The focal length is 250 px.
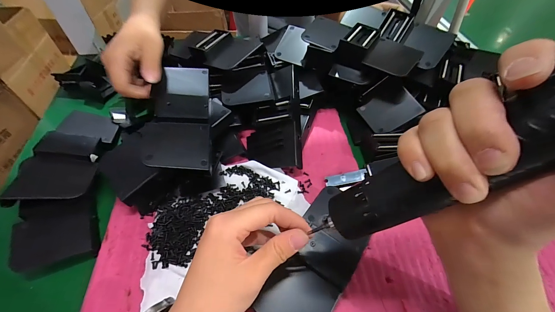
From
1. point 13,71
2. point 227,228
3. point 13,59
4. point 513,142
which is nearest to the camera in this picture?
point 513,142

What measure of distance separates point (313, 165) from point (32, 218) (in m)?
0.334

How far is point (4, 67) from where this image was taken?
1.086 m

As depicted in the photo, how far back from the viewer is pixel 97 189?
319mm

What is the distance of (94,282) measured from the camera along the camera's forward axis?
0.837ft

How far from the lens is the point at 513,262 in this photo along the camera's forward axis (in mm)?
143

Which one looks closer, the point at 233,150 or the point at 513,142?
the point at 513,142

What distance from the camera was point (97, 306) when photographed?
244mm

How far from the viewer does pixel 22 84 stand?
4.363 ft

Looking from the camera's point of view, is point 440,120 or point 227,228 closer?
point 440,120

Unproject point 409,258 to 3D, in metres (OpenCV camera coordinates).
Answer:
(0.143, 0.111, 0.272)

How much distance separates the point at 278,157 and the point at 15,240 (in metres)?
0.302

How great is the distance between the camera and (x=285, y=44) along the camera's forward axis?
1.324 feet

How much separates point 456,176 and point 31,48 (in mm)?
2122

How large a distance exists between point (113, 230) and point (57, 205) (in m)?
0.074

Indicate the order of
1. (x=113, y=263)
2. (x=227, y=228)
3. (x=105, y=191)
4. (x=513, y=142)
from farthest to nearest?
(x=105, y=191) > (x=113, y=263) > (x=227, y=228) > (x=513, y=142)

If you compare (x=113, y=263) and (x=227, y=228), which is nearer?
(x=227, y=228)

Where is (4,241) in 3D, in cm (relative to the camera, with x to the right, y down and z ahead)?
(-28.9, 9.0, 26.5)

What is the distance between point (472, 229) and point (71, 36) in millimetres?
661

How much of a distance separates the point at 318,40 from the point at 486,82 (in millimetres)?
276

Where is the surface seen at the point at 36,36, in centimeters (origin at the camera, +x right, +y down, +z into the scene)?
(-141.2, -70.0, 146.8)

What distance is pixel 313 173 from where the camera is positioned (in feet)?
1.121

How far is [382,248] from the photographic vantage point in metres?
0.282
